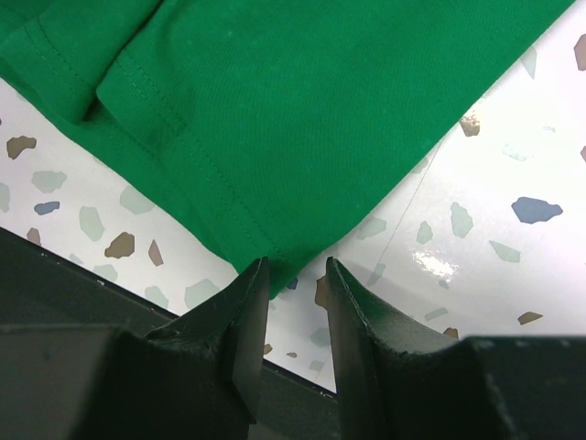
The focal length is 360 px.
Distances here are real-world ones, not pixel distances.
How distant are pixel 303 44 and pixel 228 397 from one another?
0.440 feet

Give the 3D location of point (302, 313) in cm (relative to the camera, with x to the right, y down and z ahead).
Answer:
(0.1, 4.4, 17.9)

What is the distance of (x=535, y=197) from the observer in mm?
151

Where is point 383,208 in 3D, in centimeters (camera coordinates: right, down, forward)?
(3.7, -0.8, 16.2)

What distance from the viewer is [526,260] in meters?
0.157

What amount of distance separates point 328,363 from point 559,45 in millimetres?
170

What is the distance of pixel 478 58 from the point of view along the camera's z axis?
140 millimetres

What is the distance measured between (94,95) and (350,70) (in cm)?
11.2

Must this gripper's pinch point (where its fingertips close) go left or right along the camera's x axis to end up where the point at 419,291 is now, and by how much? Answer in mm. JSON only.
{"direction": "right", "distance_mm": 57}

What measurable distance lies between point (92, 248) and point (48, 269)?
1.20 inches

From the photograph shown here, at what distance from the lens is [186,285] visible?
18.6cm

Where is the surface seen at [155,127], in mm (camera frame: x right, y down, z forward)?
(-64, -43, 157)

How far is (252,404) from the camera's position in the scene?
0.101 metres

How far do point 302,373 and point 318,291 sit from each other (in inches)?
1.81

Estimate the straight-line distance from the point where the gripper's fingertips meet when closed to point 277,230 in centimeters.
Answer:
2.2

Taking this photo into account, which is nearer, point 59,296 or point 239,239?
point 239,239

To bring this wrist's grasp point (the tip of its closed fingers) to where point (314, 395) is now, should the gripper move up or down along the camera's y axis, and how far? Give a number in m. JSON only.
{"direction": "down", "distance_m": 0.070}

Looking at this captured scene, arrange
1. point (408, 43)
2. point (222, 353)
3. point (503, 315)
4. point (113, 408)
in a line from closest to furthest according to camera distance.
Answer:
point (113, 408)
point (222, 353)
point (408, 43)
point (503, 315)

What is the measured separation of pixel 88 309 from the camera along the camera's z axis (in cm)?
19.6

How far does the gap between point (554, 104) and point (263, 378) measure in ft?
0.597

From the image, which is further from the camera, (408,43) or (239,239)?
(239,239)

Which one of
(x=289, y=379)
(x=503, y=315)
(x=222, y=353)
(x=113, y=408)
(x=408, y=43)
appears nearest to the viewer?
(x=113, y=408)

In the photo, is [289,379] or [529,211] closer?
[529,211]

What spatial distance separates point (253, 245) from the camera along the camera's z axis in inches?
6.50

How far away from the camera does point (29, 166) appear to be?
0.187 m

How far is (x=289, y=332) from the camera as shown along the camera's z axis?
182 millimetres

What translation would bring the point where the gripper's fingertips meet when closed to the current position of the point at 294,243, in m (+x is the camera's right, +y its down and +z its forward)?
(-0.001, -0.010, 0.013)
